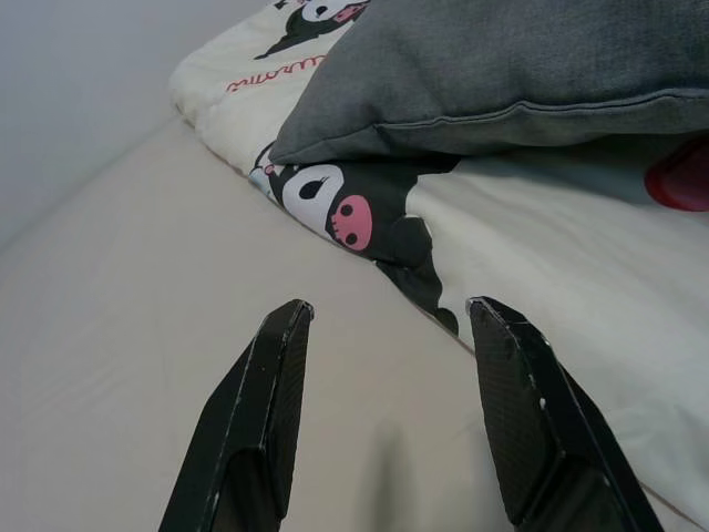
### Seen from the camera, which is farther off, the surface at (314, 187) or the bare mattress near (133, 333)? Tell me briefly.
The bare mattress near (133, 333) sits farther back.

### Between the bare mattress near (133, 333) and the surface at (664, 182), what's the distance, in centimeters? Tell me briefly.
It's about 41.9 cm.

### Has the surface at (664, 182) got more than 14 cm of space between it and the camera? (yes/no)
Yes.

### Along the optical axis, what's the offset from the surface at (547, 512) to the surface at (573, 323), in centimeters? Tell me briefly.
It's 12.9 cm farther away.

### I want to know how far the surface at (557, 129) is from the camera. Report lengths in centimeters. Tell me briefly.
Approximately 22.5 cm.

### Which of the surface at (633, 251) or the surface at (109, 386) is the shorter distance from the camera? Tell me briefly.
The nearer one is the surface at (633, 251).

